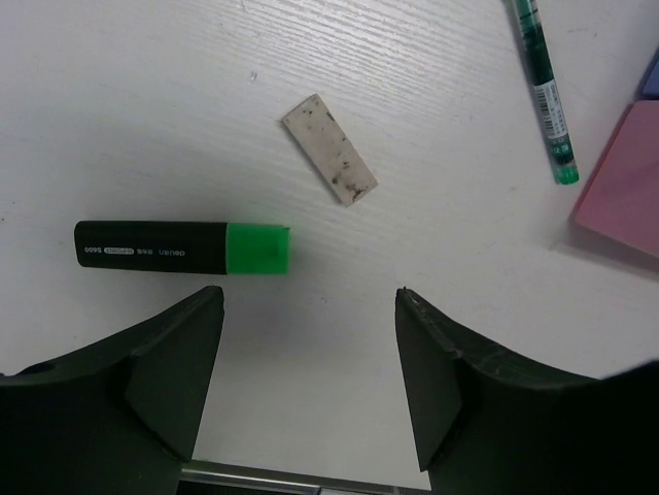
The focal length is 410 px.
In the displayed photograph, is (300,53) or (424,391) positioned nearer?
(424,391)

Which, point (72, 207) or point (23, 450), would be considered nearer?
point (23, 450)

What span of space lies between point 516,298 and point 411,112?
13.5cm

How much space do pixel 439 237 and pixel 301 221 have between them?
8.0cm

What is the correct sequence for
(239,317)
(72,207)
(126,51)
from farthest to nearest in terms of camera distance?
(239,317) → (72,207) → (126,51)

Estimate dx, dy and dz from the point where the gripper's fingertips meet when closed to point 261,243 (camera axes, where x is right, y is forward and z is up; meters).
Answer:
(-0.025, 0.056, 0.021)

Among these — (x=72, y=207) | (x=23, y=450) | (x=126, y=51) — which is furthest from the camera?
(x=72, y=207)

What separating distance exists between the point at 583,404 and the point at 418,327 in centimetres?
6.7

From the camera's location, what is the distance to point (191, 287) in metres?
0.223

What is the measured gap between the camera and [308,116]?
0.619 ft

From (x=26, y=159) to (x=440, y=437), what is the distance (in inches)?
8.38

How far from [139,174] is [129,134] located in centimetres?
1.9

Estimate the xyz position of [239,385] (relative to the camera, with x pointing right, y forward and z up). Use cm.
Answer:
(-5.1, 25.0, -8.3)

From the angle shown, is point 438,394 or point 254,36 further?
point 254,36

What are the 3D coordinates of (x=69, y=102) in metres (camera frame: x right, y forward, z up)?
(-0.116, 0.184, 0.069)

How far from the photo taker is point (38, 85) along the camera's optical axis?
7.10 inches

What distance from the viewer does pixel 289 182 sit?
21.0 centimetres

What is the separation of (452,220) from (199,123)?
14.5cm

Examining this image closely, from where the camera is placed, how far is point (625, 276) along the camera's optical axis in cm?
25.9

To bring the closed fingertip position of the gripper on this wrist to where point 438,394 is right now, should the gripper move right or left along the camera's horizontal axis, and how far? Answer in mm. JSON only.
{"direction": "right", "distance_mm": 32}

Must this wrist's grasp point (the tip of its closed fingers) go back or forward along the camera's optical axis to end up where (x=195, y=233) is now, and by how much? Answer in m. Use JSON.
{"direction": "forward", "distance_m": 0.051}

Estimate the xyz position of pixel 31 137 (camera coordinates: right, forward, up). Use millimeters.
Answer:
(-136, 187, 53)

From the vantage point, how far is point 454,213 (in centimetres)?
22.8

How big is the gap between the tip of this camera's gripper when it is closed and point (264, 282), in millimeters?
83

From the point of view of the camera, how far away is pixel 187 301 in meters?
0.124

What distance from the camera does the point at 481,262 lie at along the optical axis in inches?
9.50

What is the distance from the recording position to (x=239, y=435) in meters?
0.263
